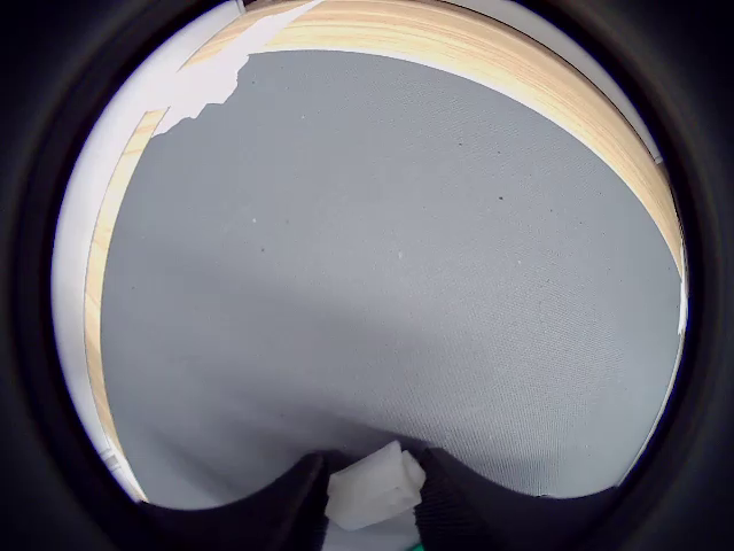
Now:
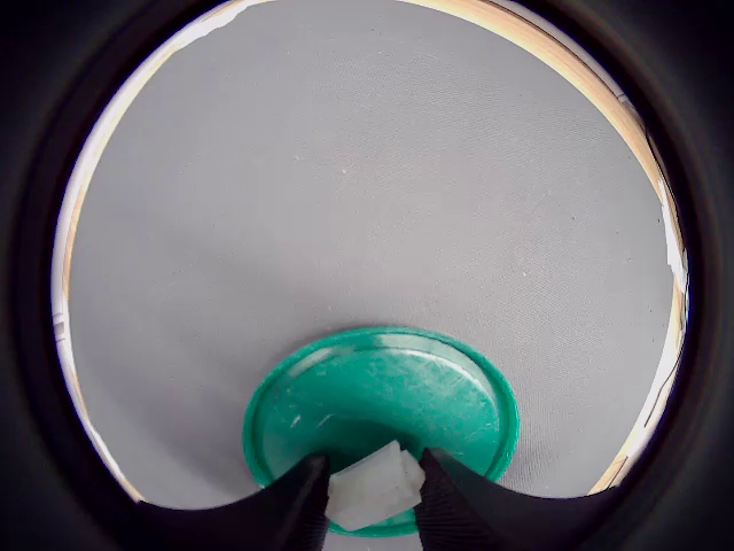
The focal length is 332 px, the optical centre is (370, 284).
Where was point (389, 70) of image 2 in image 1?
[532, 299]
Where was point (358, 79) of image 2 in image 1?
[503, 323]
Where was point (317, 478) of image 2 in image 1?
on the gripper
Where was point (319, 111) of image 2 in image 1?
[468, 380]
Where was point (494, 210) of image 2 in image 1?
[582, 421]
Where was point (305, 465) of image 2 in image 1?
on the gripper
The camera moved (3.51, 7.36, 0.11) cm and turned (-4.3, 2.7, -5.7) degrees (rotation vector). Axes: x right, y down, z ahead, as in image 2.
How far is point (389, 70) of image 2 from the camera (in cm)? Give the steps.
Same point in image 1: (532, 299)
Lens distortion: too large to triangulate
Estimated depth ≈ 8.2 cm
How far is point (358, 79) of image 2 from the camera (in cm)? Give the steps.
Same point in image 1: (503, 323)
Lens distortion: too large to triangulate
Estimated depth ≈ 8.2 cm
